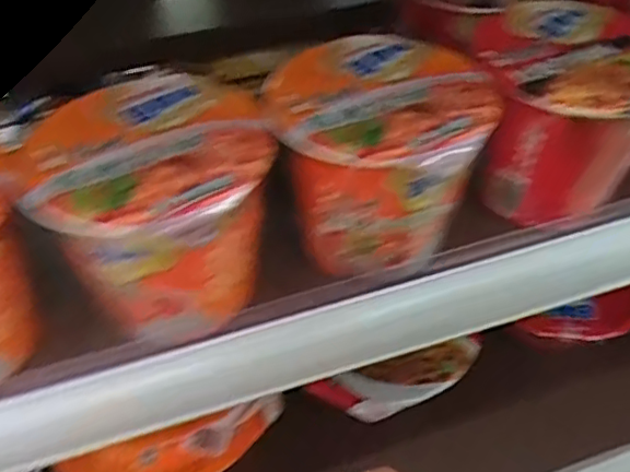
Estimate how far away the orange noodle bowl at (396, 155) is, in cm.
34.8
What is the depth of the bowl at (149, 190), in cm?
32.2
